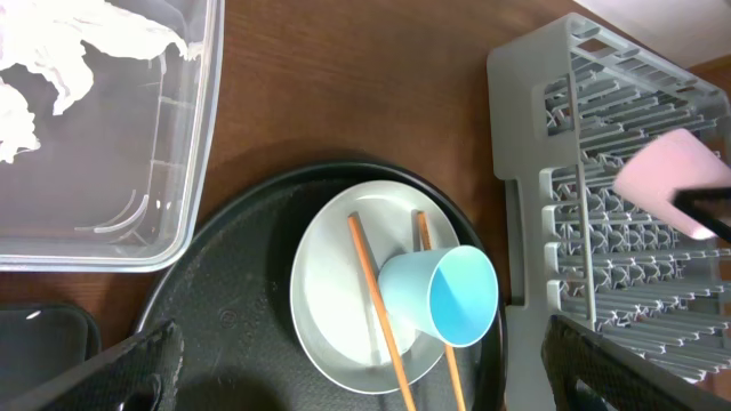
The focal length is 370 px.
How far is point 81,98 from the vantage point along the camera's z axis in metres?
0.24

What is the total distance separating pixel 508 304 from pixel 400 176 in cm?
21.7

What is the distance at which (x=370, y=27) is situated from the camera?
0.38 m

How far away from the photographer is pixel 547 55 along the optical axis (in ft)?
1.33

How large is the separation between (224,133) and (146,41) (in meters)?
0.08

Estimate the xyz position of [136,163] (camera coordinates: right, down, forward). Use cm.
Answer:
(-16.2, -3.0, 25.9)

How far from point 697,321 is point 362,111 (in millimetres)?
616

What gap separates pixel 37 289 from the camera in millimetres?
228

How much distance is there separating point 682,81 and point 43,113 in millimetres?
766

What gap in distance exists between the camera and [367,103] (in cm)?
37.1

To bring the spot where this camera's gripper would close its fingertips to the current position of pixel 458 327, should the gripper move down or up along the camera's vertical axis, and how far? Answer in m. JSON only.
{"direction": "down", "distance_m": 0.064}

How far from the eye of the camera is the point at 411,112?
1.316 feet

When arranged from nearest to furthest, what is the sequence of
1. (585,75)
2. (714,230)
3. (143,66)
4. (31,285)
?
1. (31,285)
2. (143,66)
3. (714,230)
4. (585,75)

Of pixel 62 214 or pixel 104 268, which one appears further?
pixel 62 214

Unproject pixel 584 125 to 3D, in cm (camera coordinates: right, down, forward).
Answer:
(32.9, -12.3, 55.5)

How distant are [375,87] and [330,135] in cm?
7.7

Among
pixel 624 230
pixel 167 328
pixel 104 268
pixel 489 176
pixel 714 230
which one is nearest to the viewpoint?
pixel 167 328

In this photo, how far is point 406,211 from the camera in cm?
36.9

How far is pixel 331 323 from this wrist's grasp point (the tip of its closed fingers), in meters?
0.24

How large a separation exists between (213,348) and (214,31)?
21.6 centimetres

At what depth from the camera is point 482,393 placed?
0.40m

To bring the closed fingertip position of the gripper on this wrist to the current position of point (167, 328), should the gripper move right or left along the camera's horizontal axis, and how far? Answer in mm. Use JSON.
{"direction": "left", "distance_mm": 48}

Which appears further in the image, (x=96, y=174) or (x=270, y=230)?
(x=270, y=230)

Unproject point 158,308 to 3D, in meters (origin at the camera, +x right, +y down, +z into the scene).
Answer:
(-0.142, 0.070, 0.252)

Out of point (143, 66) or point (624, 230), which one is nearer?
point (143, 66)

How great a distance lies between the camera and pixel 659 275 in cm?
60.0

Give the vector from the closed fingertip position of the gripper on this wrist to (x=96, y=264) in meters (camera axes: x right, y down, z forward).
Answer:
(-0.118, -0.008, 0.067)
